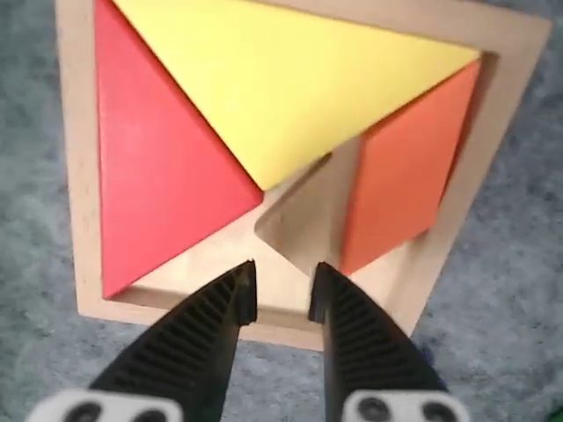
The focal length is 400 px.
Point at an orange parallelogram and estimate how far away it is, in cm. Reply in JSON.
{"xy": [400, 176], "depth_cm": 11.8}
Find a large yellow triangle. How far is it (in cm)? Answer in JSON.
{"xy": [281, 79], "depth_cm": 10.8}
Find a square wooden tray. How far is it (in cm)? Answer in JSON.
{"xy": [75, 221], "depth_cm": 13.2}
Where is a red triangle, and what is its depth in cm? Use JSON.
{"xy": [159, 168], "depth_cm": 12.1}
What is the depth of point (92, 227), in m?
0.133
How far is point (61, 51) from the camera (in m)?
0.109
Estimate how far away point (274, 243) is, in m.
0.134
